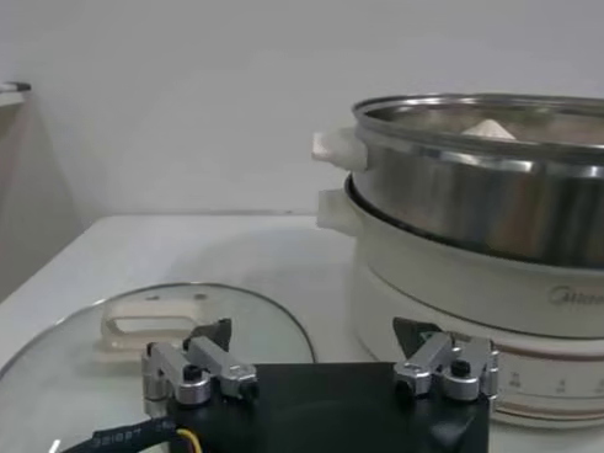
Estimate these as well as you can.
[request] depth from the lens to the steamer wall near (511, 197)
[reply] 24.5 cm
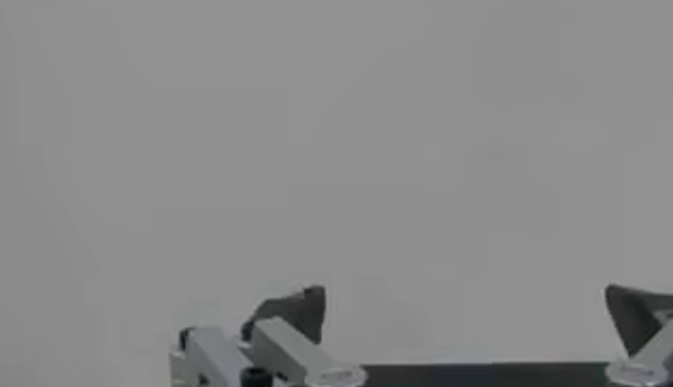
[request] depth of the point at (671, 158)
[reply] 60.3 cm
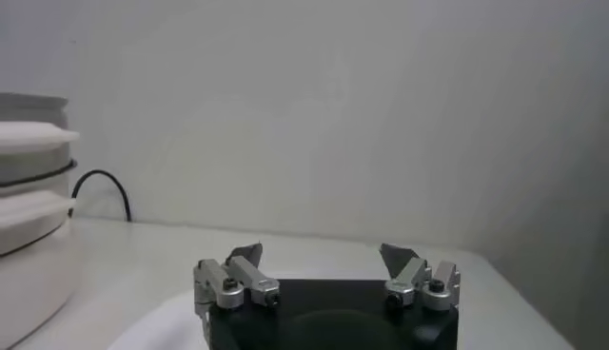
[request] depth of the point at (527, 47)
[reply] 45.8 cm
